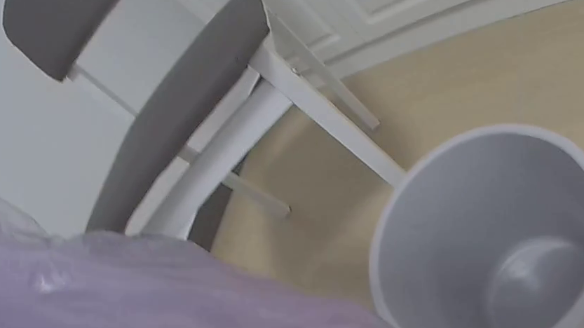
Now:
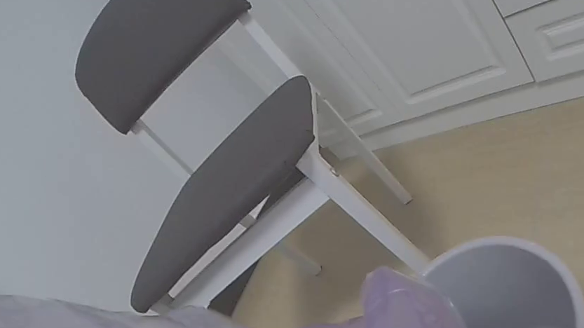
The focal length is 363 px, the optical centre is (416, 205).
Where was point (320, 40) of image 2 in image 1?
out of view
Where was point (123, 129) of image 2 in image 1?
[57, 76]
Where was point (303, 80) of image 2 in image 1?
out of view
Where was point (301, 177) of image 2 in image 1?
[259, 81]
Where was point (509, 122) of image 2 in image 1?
[478, 35]
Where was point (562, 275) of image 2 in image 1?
[572, 155]
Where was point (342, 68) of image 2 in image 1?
out of view
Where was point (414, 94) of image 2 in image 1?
[375, 13]
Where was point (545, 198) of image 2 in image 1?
[525, 106]
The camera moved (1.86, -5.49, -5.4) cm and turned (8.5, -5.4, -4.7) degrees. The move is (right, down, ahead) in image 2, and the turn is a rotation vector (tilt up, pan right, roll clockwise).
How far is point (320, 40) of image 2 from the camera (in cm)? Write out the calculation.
Match in image 1: out of view, so can't triangulate
Estimated depth ≈ 88.7 cm
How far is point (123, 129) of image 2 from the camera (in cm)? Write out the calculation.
Match in image 1: (57, 76)
Lens distortion: too large to triangulate
Estimated depth ≈ 62.6 cm
